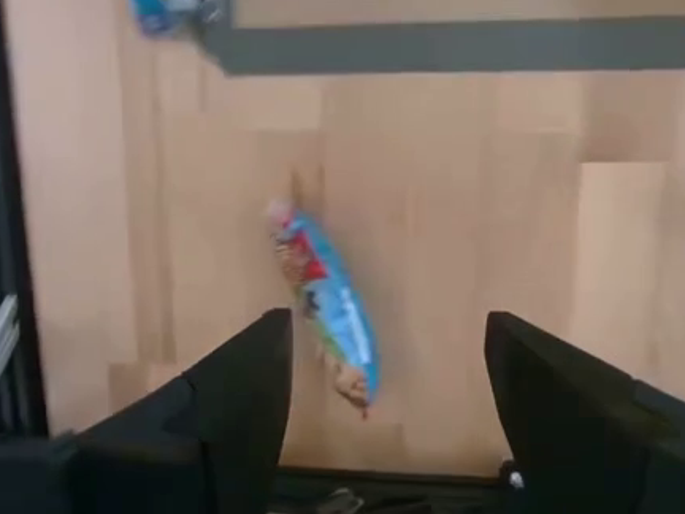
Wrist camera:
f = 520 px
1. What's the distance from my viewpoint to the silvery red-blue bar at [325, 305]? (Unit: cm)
30.9 cm or so.
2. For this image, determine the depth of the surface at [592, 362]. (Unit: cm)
Somewhere near 7.6 cm.
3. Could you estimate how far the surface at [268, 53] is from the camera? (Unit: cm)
That's 30.5 cm.
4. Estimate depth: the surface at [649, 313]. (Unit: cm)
Roughly 30.6 cm.
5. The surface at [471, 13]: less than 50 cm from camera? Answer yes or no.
yes
